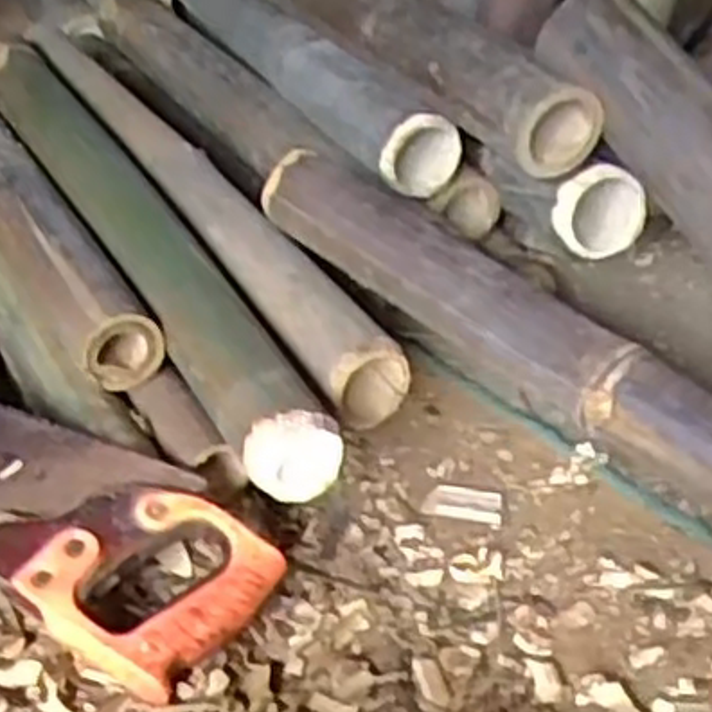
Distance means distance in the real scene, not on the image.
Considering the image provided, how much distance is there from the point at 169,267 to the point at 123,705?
11.77 inches

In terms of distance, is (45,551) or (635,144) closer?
(45,551)

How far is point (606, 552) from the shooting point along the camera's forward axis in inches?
29.36

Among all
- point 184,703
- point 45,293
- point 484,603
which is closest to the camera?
point 184,703

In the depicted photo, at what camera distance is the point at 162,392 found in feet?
2.511

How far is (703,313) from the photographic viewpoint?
1031mm

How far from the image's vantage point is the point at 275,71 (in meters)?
1.073

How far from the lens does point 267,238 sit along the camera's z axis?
2.747 ft

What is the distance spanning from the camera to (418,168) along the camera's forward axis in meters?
0.930

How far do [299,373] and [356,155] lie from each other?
0.893ft

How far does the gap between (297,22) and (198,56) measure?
0.421 feet

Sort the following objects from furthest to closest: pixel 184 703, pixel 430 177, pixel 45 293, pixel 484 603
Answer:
pixel 430 177, pixel 45 293, pixel 484 603, pixel 184 703

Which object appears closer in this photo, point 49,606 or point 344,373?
point 49,606

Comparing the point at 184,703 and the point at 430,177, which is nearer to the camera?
the point at 184,703

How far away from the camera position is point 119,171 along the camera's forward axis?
3.008 ft

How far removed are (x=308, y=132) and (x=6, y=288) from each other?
30.6 centimetres

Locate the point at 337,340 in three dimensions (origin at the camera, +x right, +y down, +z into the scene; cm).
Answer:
(-1.2, -0.9, 73.4)

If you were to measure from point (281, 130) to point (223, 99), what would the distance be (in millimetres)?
84

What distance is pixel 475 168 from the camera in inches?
37.13

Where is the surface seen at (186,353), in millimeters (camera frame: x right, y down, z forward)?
(-106, -2, 741)

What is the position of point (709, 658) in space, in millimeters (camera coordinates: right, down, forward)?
(198, 170, 672)

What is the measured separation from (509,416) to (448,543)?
0.150 metres

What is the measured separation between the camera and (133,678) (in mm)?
606
